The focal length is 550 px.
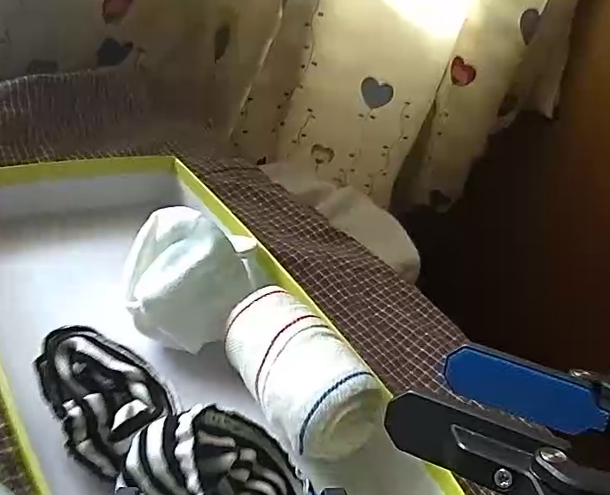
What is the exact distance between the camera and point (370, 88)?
78.3 centimetres

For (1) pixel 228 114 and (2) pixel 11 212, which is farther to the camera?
(1) pixel 228 114

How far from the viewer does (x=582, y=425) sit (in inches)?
6.28

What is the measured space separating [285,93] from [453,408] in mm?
716

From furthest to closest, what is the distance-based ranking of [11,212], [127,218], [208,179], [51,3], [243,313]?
[51,3]
[208,179]
[127,218]
[11,212]
[243,313]

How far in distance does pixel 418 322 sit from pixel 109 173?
0.720ft

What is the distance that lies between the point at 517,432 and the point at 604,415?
0.056 metres

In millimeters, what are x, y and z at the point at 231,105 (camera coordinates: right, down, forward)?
(-85, -177, 657)

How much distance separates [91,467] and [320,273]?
0.209 m

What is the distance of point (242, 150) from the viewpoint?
30.84 inches

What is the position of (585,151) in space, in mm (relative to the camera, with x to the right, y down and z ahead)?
(485, -186, 851)

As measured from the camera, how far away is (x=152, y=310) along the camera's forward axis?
0.237 meters

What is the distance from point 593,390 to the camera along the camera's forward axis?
0.528ft

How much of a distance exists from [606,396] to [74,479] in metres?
0.198

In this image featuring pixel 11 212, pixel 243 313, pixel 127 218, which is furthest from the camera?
pixel 127 218

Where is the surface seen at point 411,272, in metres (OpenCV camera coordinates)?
(0.131, 0.027, 0.663)

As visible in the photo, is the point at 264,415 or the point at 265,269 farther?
the point at 265,269

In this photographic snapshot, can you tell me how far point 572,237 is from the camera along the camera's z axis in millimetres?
890

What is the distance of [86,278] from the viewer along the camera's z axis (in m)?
0.277

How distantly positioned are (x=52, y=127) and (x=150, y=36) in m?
0.268

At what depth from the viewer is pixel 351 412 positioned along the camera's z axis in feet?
0.671

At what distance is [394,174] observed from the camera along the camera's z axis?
878 millimetres
